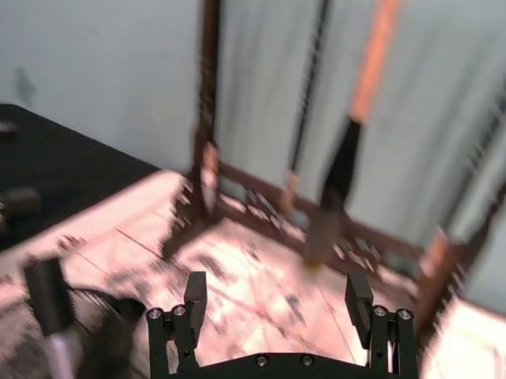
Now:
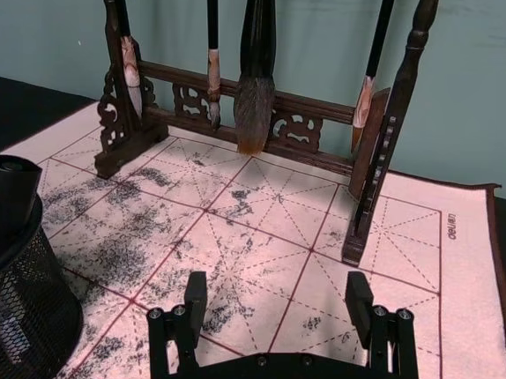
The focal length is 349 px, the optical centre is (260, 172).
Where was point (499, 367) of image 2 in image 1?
out of view
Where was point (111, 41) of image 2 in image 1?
[194, 141]
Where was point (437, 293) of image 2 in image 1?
out of view
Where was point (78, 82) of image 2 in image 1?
[148, 151]
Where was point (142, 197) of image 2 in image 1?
hidden
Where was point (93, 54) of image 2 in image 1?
[168, 131]
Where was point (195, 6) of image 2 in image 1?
[271, 109]
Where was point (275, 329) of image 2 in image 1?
out of view
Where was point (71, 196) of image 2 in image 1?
[136, 278]
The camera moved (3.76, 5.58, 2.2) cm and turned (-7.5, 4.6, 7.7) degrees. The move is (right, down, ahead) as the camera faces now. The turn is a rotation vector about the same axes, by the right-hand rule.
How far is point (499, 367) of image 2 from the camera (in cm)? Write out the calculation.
In image 1: out of view, so can't triangulate
Depth by eye: about 21.3 cm
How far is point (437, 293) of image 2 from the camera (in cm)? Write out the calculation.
In image 1: out of view, so can't triangulate
Depth by eye: about 25.5 cm
